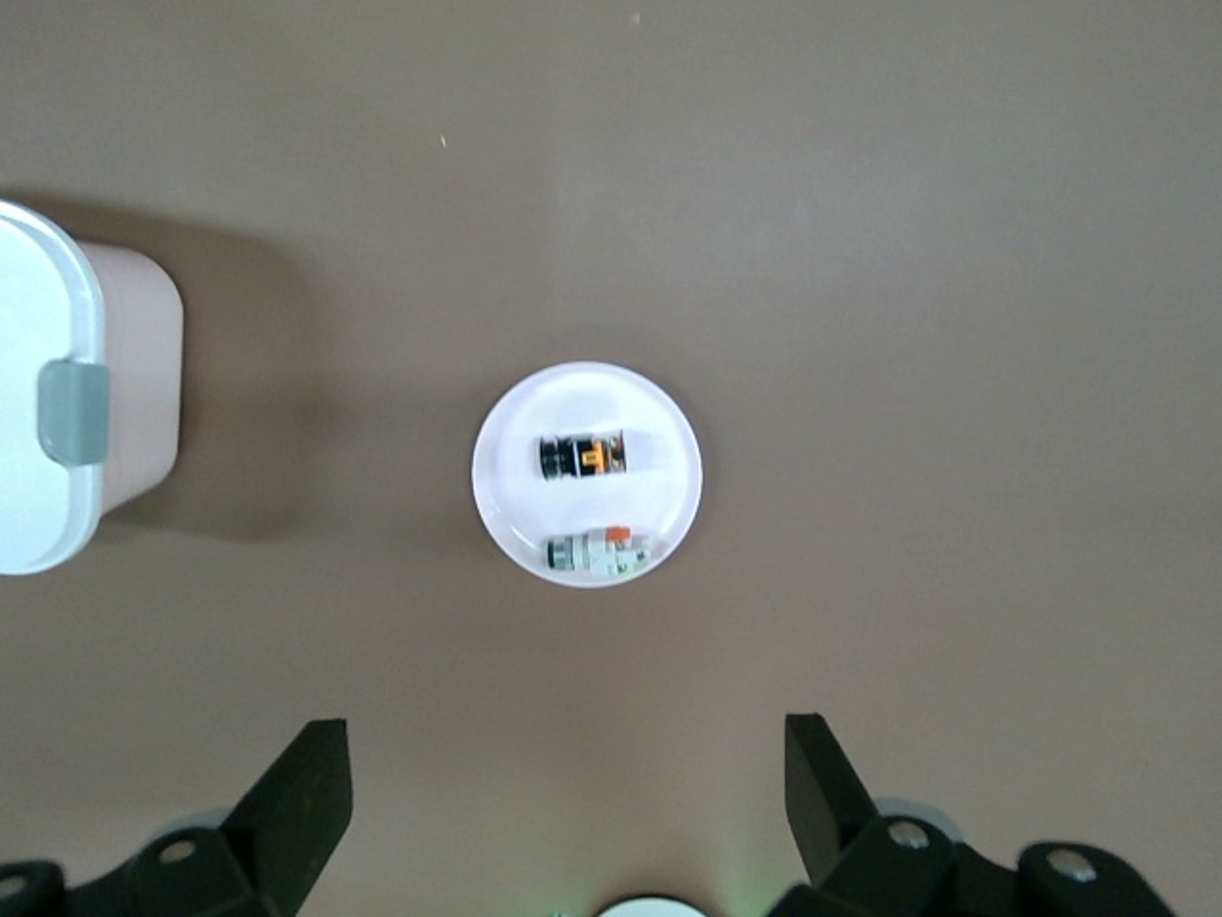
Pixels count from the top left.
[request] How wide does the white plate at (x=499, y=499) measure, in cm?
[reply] That'd be about 18.6 cm.
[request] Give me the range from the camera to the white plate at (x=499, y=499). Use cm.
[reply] Roughly 60.8 cm.
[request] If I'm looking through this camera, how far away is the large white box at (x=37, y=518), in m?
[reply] It's 0.465 m away.
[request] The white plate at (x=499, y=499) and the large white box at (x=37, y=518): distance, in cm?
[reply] Approximately 30.8 cm.
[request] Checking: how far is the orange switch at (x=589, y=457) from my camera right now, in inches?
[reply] Close to 22.5 in.
